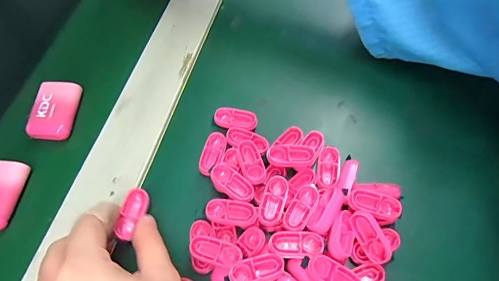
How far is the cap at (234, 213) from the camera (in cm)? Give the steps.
Opposite edges: (205, 209), (257, 217)
Actual size: about 3.6 cm
Size in pixels = sqrt((257 - 205)^2 + (217 - 209)^2) = 53 px
Focal length: about 370 px
Distance = focal length * actual size / size in pixels = 370 * 3.6 / 53 = 25.1 cm
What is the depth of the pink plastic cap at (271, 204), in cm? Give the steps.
Opposite edges: (280, 175), (265, 227)
Actual size: about 3.6 cm
Size in pixels = sqrt((280 - 265)^2 + (227 - 175)^2) = 54 px
Distance = focal length * actual size / size in pixels = 370 * 3.6 / 54 = 24.7 cm
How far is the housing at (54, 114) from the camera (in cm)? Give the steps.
Opposite edges: (61, 81), (45, 140)
Actual size: about 5.1 cm
Size in pixels = sqrt((61 - 45)^2 + (140 - 81)^2) = 61 px
Distance = focal length * actual size / size in pixels = 370 * 5.1 / 61 = 30.9 cm
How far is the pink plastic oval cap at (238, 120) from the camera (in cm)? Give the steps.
Opposite edges: (213, 116), (257, 122)
Actual size: about 3.5 cm
Size in pixels = sqrt((257 - 213)^2 + (122 - 116)^2) = 44 px
Distance = focal length * actual size / size in pixels = 370 * 3.5 / 44 = 29.4 cm
